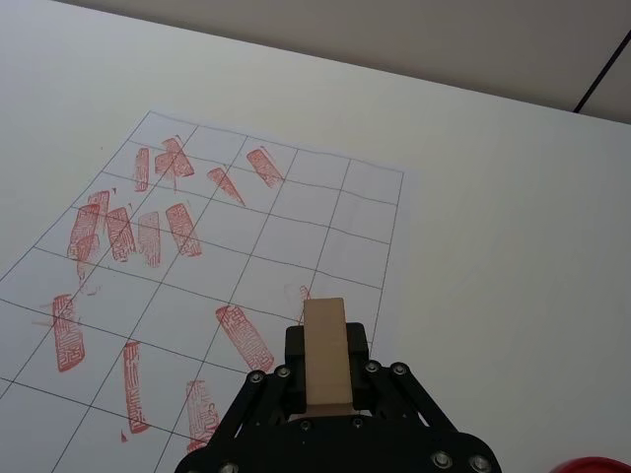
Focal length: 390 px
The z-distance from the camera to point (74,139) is 0.276 metres.
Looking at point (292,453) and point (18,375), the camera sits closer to point (292,453).
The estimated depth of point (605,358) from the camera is 0.208 metres.
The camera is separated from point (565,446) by 0.181 metres.
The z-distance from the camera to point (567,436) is 0.184 metres.
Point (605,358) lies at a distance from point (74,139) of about 0.363 metres.
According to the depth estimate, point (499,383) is 0.196 metres from the camera.
